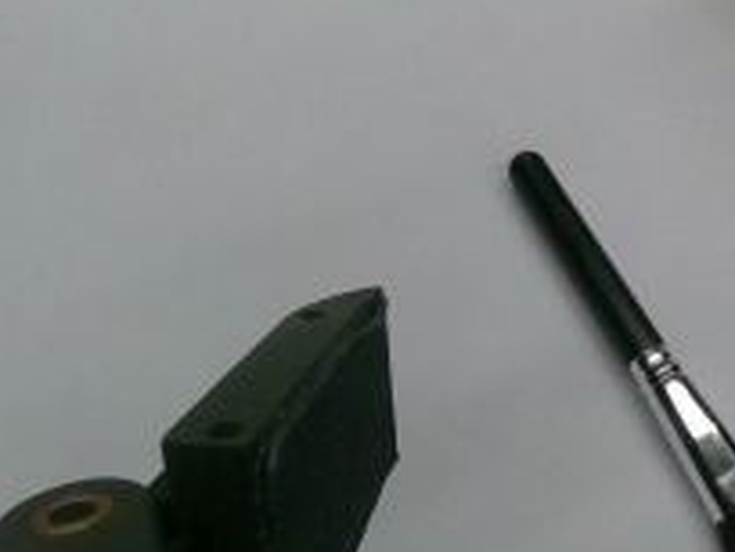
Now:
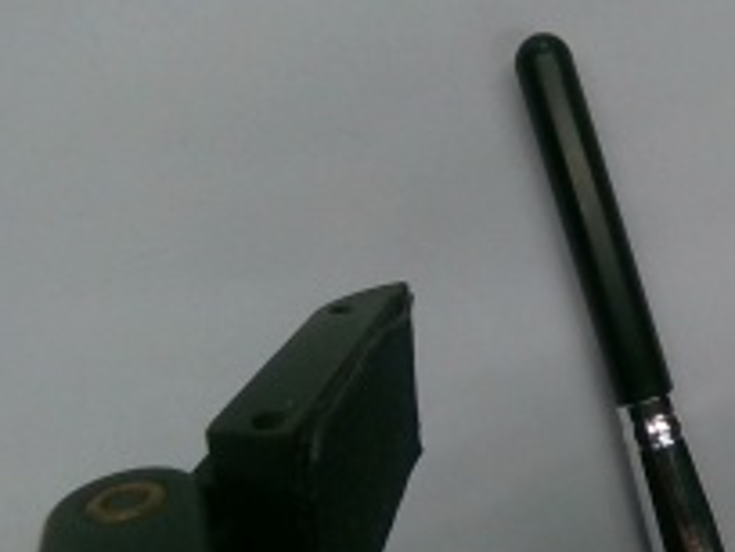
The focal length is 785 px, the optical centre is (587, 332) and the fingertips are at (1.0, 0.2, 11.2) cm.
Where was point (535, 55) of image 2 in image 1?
[523, 165]
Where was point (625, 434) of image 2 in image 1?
[640, 387]
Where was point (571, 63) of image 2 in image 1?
[548, 169]
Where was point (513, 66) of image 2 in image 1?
[506, 174]
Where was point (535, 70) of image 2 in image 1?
[526, 173]
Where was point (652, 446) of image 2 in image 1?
[657, 375]
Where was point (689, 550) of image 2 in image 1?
[711, 453]
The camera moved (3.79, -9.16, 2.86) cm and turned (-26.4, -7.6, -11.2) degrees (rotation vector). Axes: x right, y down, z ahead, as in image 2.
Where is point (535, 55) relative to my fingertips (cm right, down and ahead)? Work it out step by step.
In image 1: (523, 165)
Lens distortion: small
Without the rotation = (523, 165) rotated by (26.4, 7.6, 11.2) degrees = (710, -290)
Disparity in y = -290 - 55 = -345 px
Pixels from centre = -290 - 332 = -622 px
Depth = (focal length · move down - pixels from centre · move ahead) / disparity = (785 · (-9.16) - (-622) · 2.86) / (-345) = (-7190.6 - (-1778.92)) / (-345) = -5411.68 / (-345) = 15.7 cm
Right of the camera = (x - centre x) · depth / focal length = (535 - 587) · 15.7 / 785 = -1.0 cm
Down from the camera = (y - centre y) · depth / focal length = (55 - 332) · 15.7 / 785 = -5.5 cm
Offset = (right, down, depth) - fingertips = (-1.0, -5.5, 15.7) - (1.0, 0.2, 11.2) = (-2.0, -5.7, 4.5) cm
Between the fingers? no
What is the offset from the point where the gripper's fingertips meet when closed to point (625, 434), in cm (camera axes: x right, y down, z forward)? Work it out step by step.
In image 1: (640, 387)
Lens distortion: small
Without the rotation = (640, 387) rotated by (26.4, 7.6, 11.2) degrees = (781, 30)
Disparity in y = 30 - 434 = -404 px
Pixels from centre = 30 - 332 = -302 px
Depth = (focal length · move down - pixels from centre · move ahead) / disparity = (785 · (-9.16) - (-302) · 2.86) / (-404) = (-7190.6 - (-863.72)) / (-404) = -6326.88 / (-404) = 15.7 cm
Right of the camera = (x - centre x) · depth / focal length = (625 - 587) · 15.7 / 785 = 0.8 cm
Down from the camera = (y - centre y) · depth / focal length = (434 - 332) · 15.7 / 785 = 2.0 cm
Offset = (right, down, depth) - fingertips = (0.8, 2.0, 15.7) - (1.0, 0.2, 11.2) = (-0.2, 1.8, 4.5) cm
Between the fingers? no
